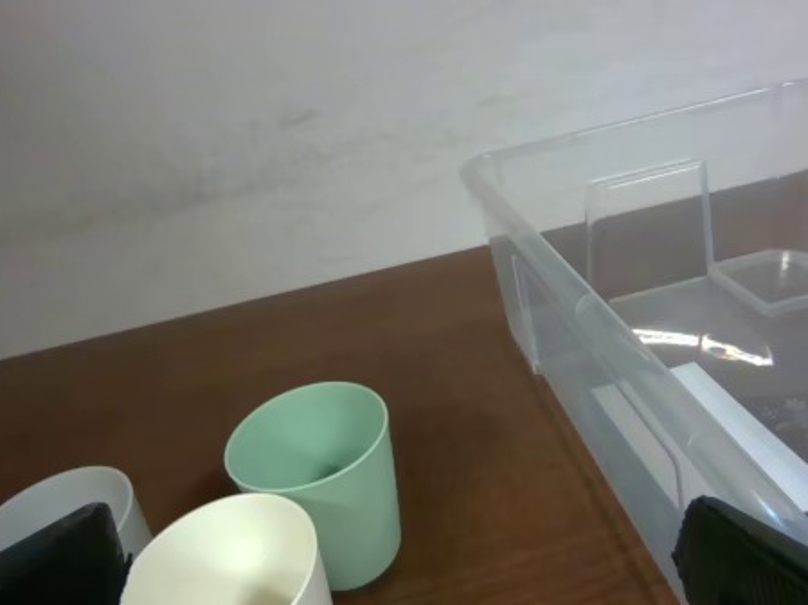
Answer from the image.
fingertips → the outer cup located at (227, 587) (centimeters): 19.5
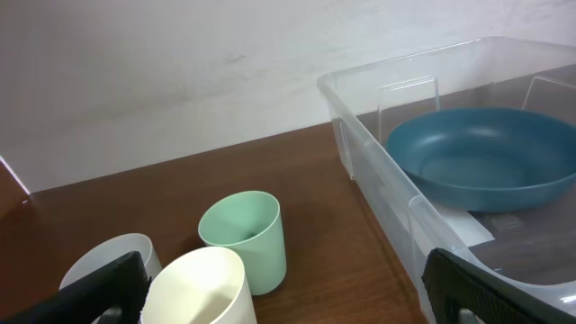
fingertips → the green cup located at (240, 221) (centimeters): 23.2
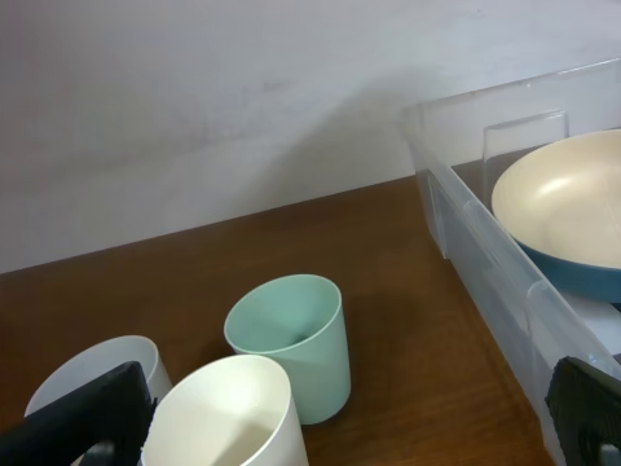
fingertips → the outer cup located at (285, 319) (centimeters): 23.2
